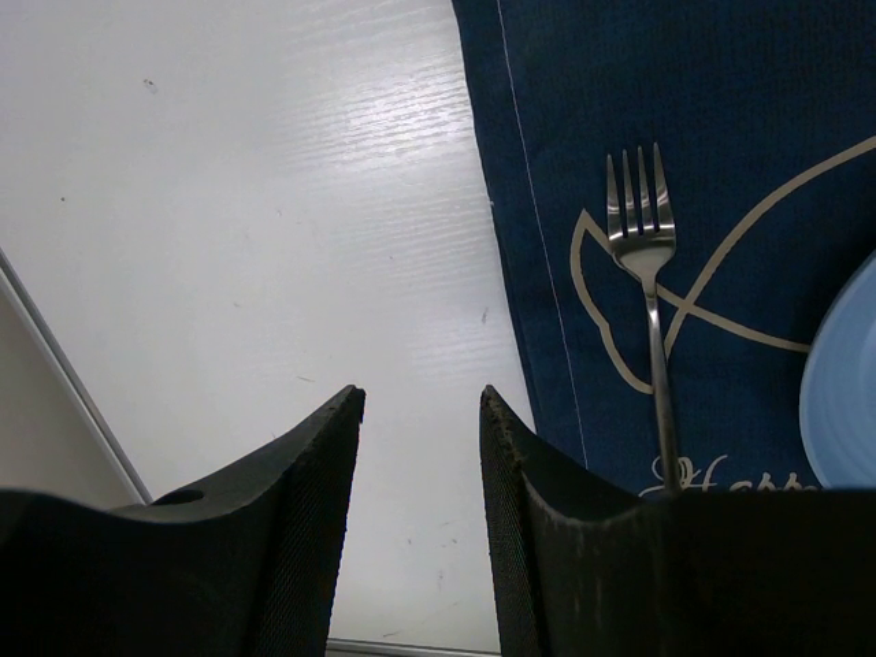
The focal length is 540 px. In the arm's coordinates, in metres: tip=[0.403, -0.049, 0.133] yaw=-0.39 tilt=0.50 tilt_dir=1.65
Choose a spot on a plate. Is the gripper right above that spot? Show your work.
Plate: pixel (838, 390)
Spot straight below the gripper: (486, 264)
Gap right in the image ≈ 0.155 m
Gap up in the image ≈ -0.038 m
Image right, in the arm's axes = (cos(yaw), sin(yaw)) = (cos(-0.39), sin(-0.39)) = (0.925, -0.380)
Image up, in the arm's axes = (-sin(yaw), cos(yaw)) = (0.380, 0.925)
Move = gap right * image right + gap up * image up = 0.155 * (0.925, -0.380) + (-0.038) * (0.380, 0.925) = (0.129, -0.094) m
New position = tip + move = (0.403, -0.049) + (0.129, -0.094) = (0.532, -0.143) m
Distance to move = sqrt(0.129^2 + (-0.094)^2) = 0.160 m
Lined up (within 0.02 m)? 0.160 >= 0.02, so no
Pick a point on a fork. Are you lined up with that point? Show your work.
Fork: pixel (639, 238)
Spot straight below the gripper: (486, 264)
Gap right in the image ≈ 0.066 m
Gap up in the image ≈ 0.019 m
Image right, in the arm's axes = (cos(yaw), sin(yaw)) = (cos(-0.39), sin(-0.39)) = (0.925, -0.380)
Image up, in the arm's axes = (-sin(yaw), cos(yaw)) = (0.380, 0.925)
Move = gap right * image right + gap up * image up = 0.066 * (0.925, -0.380) + 0.019 * (0.380, 0.925) = (0.068, -0.008) m
New position = tip + move = (0.403, -0.049) + (0.068, -0.008) = (0.471, -0.057) m
Distance to move = sqrt(0.068^2 + (-0.008)^2) = 0.068 m
Lined up (within 0.02 m)? 0.068 >= 0.02, so no
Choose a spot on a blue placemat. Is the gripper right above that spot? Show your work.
Blue placemat: pixel (753, 95)
Spot straight below the gripper: (486, 264)
Gap right in the image ≈ 0.097 m
Gap up in the image ≈ 0.075 m
Image right, in the arm's axes = (cos(yaw), sin(yaw)) = (cos(-0.39), sin(-0.39)) = (0.925, -0.380)
Image up, in the arm's axes = (-sin(yaw), cos(yaw)) = (0.380, 0.925)
Move = gap right * image right + gap up * image up = 0.097 * (0.925, -0.380) + 0.075 * (0.380, 0.925) = (0.118, 0.033) m
New position = tip + move = (0.403, -0.049) + (0.118, 0.033) = (0.521, -0.016) m
Distance to move = sqrt(0.118^2 + 0.033^2) = 0.123 m
Lined up (within 0.02 m)? 0.123 >= 0.02, so no
